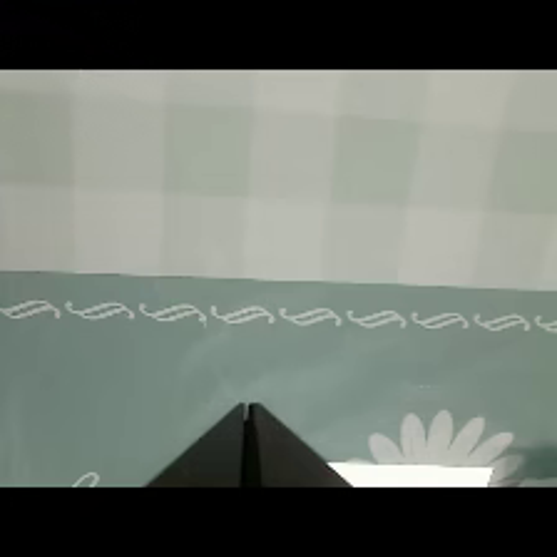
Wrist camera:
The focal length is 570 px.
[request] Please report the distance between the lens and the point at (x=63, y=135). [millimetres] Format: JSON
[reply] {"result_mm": 259}
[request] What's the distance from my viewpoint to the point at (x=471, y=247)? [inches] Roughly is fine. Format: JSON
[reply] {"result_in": 12}
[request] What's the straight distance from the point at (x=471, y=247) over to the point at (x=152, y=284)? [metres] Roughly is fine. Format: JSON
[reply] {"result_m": 0.17}
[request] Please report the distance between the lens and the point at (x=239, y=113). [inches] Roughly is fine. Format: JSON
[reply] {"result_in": 10}
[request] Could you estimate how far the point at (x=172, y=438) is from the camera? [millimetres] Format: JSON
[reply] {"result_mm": 323}
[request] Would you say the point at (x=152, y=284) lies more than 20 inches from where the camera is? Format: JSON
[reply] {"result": false}
